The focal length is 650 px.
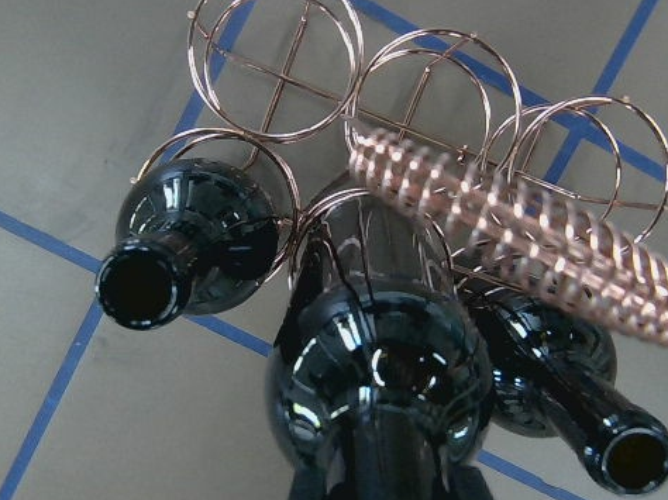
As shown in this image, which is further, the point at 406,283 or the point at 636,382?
the point at 636,382

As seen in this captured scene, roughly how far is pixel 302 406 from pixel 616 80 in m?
0.372

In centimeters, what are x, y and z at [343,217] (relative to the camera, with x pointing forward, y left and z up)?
(27.2, -0.4, 1.3)

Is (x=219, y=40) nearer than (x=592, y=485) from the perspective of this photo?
Yes

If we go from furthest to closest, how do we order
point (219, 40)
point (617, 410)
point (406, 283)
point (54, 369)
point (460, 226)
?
point (54, 369), point (219, 40), point (617, 410), point (406, 283), point (460, 226)

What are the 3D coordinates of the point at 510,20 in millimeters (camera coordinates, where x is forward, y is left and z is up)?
(438, -118, 154)

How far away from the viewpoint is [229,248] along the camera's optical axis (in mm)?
266

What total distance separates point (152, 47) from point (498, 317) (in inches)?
11.36

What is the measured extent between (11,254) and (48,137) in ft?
0.278

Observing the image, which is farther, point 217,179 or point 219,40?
point 219,40

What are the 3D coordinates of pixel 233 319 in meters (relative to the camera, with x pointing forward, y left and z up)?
(0.461, 0.071, -0.049)

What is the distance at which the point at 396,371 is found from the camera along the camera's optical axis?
0.170 m

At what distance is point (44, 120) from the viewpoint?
17.26 inches

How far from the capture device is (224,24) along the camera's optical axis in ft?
1.420

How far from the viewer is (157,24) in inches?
17.00

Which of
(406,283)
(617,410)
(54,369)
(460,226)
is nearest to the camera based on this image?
(460,226)

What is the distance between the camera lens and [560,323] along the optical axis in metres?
0.285

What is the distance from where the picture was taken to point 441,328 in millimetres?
183

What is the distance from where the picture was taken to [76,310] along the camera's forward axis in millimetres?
457

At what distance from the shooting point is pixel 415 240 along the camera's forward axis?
0.784ft

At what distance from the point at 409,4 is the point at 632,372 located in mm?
307

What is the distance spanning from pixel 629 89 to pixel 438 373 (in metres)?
0.353

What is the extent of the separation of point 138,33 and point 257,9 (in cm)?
7.9
